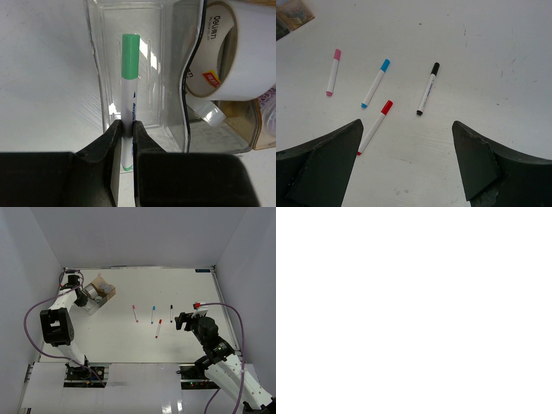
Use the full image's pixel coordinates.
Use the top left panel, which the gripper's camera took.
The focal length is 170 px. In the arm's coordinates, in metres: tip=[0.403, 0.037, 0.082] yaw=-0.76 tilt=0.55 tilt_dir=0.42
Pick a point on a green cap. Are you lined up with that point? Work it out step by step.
Green cap: at (130, 56)
Spot straight below the gripper: (128, 124)
Error right in the picture ≈ 0.001 m
Error up in the picture ≈ 0.059 m
Picture right, in the arm's axes = (cos(yaw), sin(yaw)) = (cos(-0.76), sin(-0.76)) = (0.725, -0.689)
Picture up, in the arm's axes = (-sin(yaw), cos(yaw)) = (0.689, 0.725)
Move = error right × picture right + error up × picture up = 0.001 × (0.725, -0.689) + 0.059 × (0.689, 0.725) = (0.041, 0.042) m
Target = tip + move = (0.403, 0.037) + (0.041, 0.042) = (0.444, 0.079) m
Length of the move = √(0.041² + 0.042²) = 0.059 m
Lined up (within 0.02 m)? 0.059 ≥ 0.02, so no
